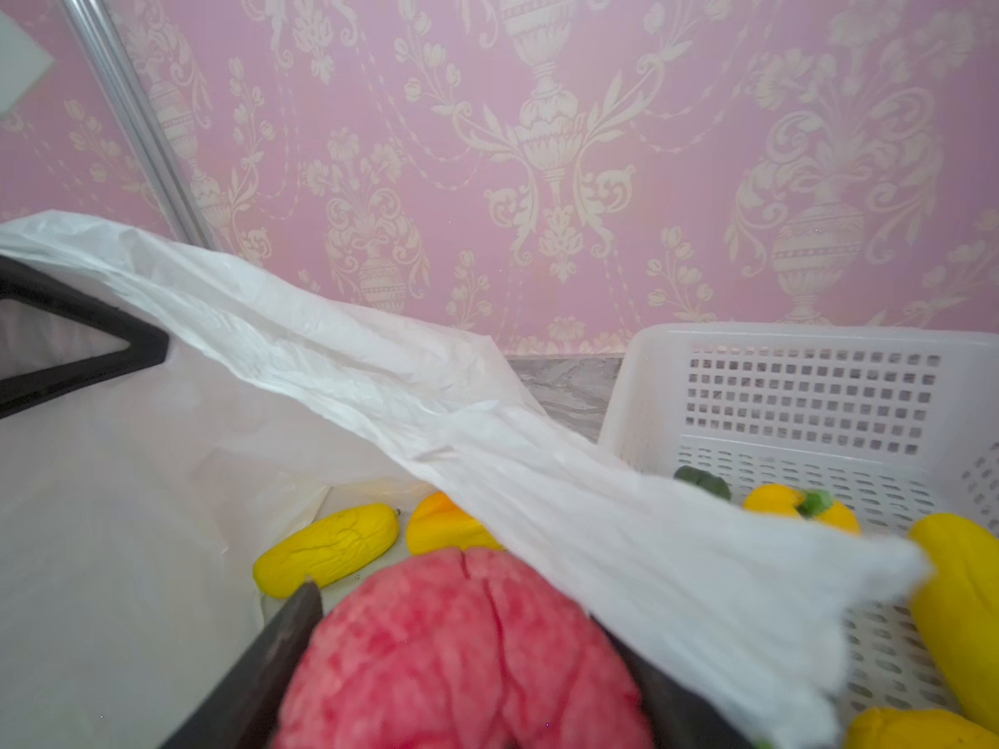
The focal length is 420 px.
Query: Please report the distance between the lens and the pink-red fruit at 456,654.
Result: 2.5 inches
